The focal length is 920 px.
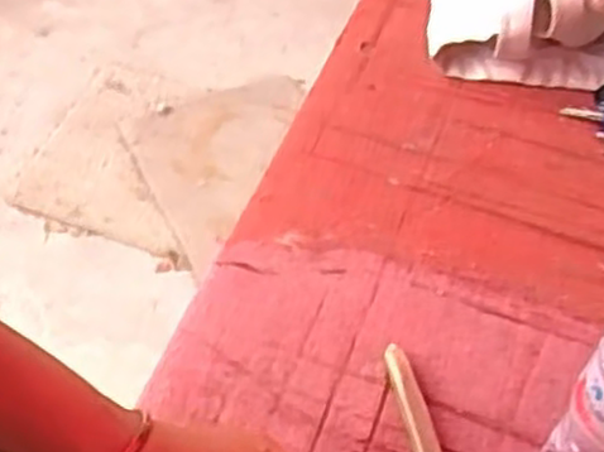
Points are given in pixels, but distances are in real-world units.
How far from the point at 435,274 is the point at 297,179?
0.493 ft

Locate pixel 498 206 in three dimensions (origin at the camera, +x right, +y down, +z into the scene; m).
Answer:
(0.166, -0.016, 0.795)

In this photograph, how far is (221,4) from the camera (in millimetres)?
2116

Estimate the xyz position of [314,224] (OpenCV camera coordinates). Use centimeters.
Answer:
(1.0, -0.1, 77.4)

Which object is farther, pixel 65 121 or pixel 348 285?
pixel 65 121

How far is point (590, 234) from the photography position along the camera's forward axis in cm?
77.8

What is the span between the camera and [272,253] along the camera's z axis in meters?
0.752

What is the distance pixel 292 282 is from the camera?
2.425ft

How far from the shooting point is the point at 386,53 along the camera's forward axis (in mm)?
924

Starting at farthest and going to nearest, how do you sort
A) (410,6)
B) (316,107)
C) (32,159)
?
(32,159), (410,6), (316,107)

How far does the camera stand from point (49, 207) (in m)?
1.709

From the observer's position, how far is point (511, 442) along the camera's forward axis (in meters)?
0.658

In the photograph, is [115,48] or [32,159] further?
[115,48]

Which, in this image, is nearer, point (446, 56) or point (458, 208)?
point (458, 208)

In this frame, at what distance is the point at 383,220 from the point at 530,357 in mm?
166

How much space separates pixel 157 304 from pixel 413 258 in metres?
0.935

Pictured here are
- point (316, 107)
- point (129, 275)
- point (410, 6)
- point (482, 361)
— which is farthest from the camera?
point (129, 275)

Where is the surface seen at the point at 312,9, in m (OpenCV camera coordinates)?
(0.023, -0.495, 2.127)

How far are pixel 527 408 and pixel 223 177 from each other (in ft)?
3.767

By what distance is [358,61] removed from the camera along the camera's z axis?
914mm

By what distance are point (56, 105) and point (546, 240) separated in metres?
1.377

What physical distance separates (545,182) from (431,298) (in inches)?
6.44

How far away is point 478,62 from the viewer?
2.909 feet
